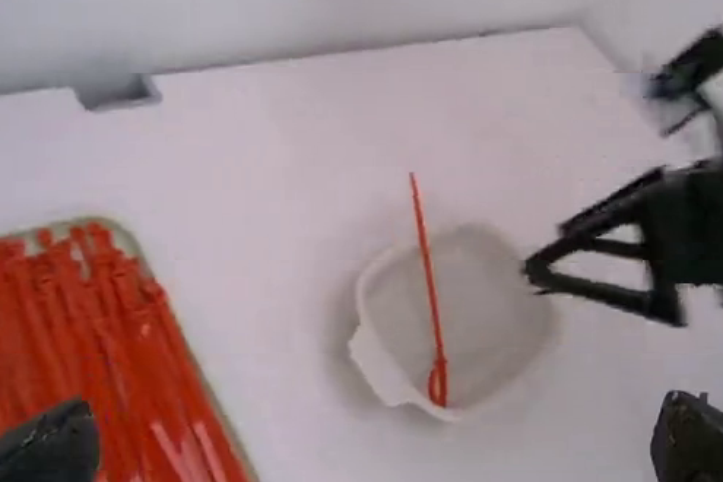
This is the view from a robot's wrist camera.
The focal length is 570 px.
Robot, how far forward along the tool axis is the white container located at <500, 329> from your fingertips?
35 centimetres.
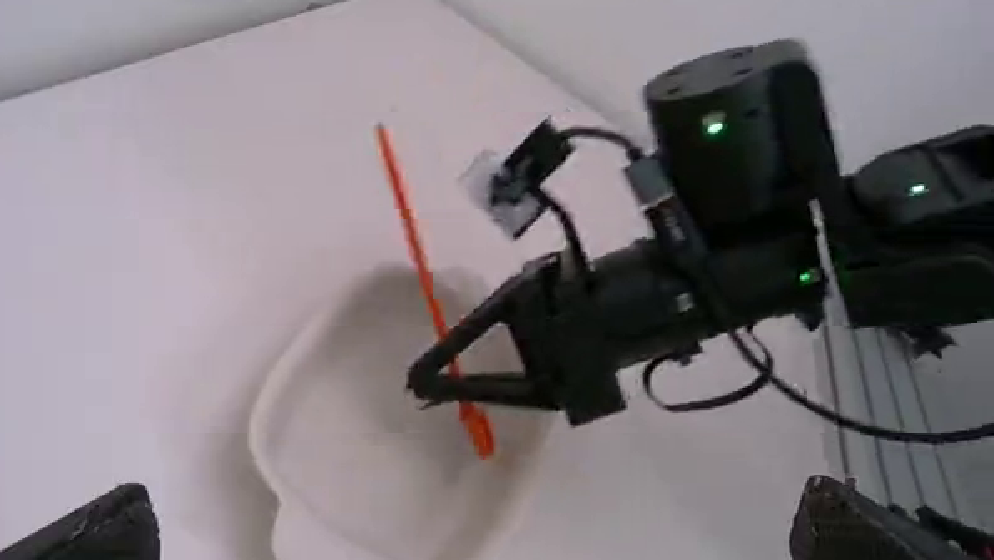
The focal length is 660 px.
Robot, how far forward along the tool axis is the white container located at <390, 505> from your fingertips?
19 centimetres.
